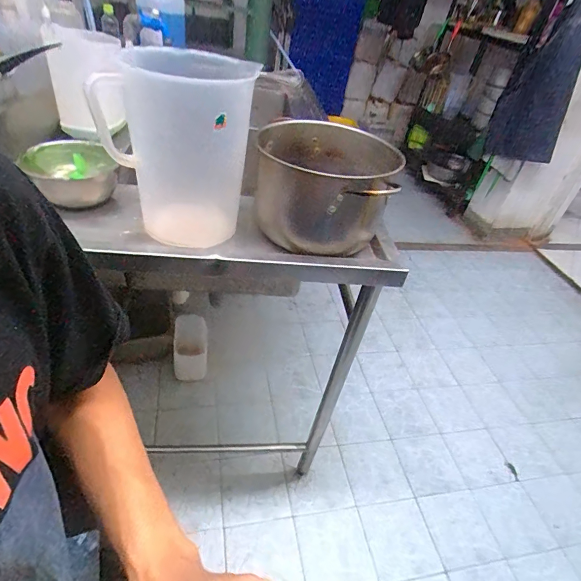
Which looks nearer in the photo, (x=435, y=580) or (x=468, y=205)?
(x=435, y=580)

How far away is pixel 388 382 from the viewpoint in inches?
60.18

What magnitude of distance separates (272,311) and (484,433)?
97.8 centimetres

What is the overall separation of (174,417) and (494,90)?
243.5 centimetres

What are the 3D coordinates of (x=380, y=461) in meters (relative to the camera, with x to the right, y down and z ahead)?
(0.298, 0.569, 1.284)

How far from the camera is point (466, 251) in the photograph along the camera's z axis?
2360 millimetres

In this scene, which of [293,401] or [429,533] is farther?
[293,401]

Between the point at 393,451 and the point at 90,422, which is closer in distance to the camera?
the point at 90,422

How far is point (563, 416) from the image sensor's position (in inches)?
59.70

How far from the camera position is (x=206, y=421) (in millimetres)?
1334

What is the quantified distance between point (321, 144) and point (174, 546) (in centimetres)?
70.4

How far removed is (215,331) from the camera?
1588 millimetres

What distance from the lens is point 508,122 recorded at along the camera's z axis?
1.942 m

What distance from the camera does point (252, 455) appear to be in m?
1.231

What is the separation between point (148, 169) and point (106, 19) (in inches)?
43.02

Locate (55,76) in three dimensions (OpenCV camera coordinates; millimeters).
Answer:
(-539, -492, 886)

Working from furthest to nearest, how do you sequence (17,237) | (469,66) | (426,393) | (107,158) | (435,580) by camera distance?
(469,66)
(426,393)
(435,580)
(107,158)
(17,237)

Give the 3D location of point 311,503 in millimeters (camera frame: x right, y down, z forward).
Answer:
(65, 641, 1163)

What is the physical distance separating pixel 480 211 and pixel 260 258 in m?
2.233

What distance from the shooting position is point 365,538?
3.610ft

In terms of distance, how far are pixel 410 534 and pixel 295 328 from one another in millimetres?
890

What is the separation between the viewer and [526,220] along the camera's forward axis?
2.273m

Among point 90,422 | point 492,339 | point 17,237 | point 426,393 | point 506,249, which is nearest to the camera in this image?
point 17,237
